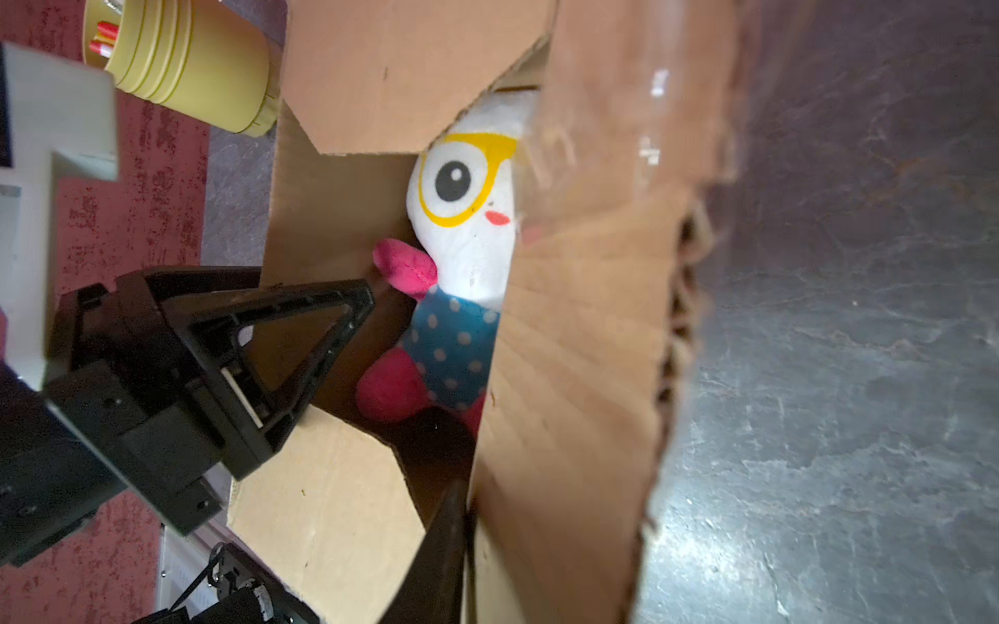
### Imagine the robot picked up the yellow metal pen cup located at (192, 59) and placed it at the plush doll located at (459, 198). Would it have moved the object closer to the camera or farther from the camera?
closer

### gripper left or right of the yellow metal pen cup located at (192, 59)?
right

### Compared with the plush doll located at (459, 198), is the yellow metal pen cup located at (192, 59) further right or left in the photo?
left

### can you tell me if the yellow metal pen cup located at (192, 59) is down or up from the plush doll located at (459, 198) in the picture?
up

